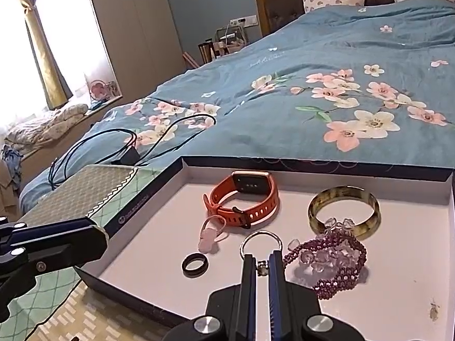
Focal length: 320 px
How wide does the hand have to open to take the orange watch at (258, 183)?
0.064 meters
Need the farther of the orange watch at (258, 183) and the tray at (411, 291) from the camera.
the orange watch
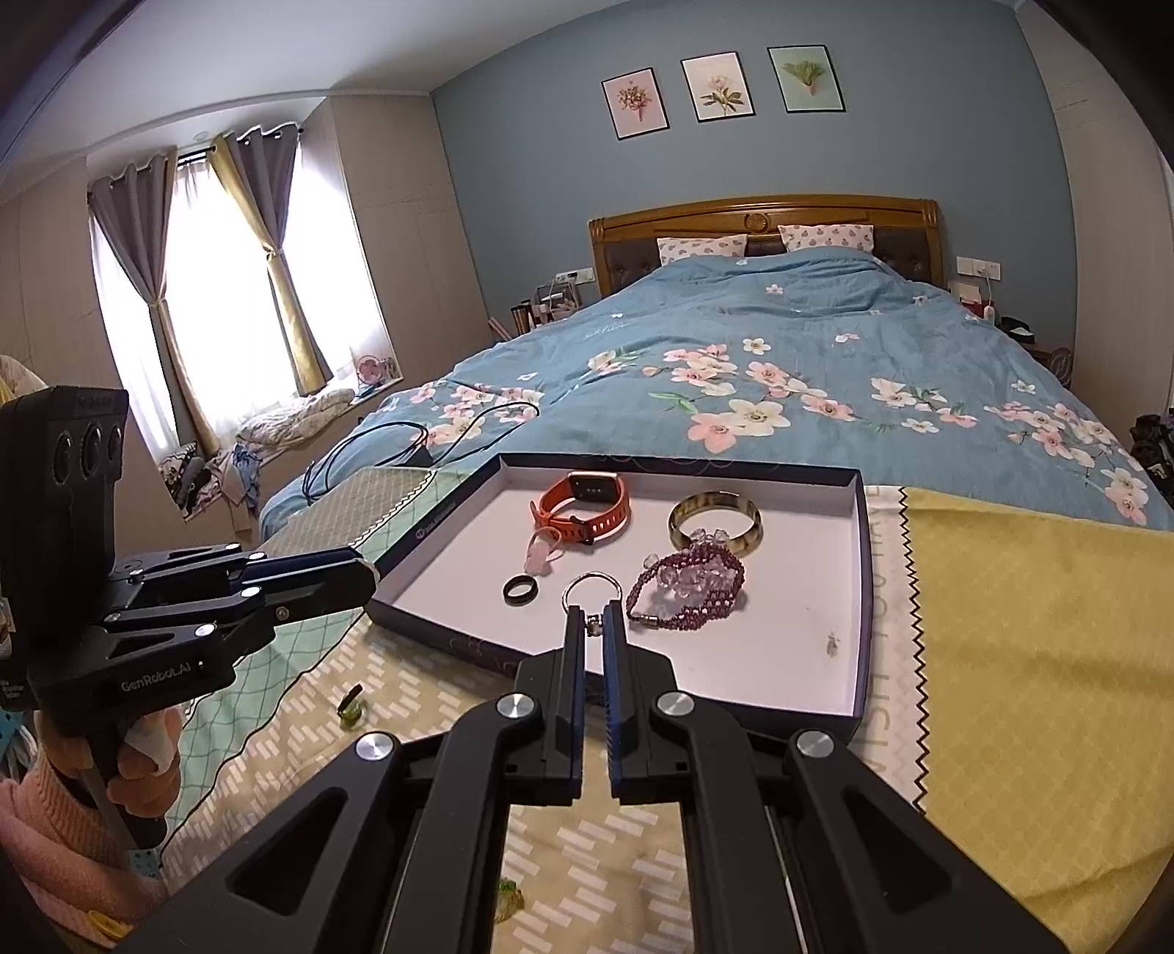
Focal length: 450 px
Need the farther of the orange watch at (580, 485) and the tray at (768, 660) from the camera.
the orange watch
